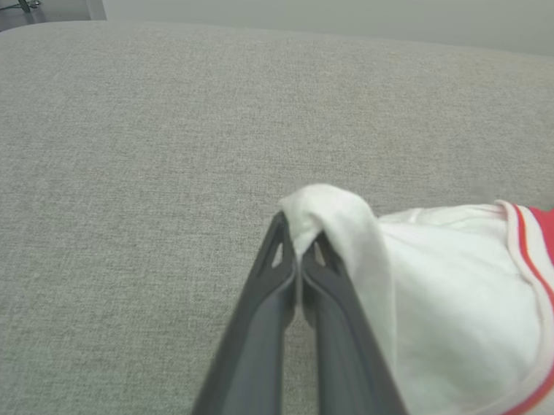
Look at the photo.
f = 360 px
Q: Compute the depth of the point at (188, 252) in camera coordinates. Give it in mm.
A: 180 mm
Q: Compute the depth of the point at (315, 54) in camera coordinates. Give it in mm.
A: 333 mm
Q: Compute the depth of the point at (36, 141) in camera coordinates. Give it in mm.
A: 229 mm
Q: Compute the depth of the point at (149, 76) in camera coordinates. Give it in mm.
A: 285 mm
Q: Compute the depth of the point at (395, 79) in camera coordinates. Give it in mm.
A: 302 mm
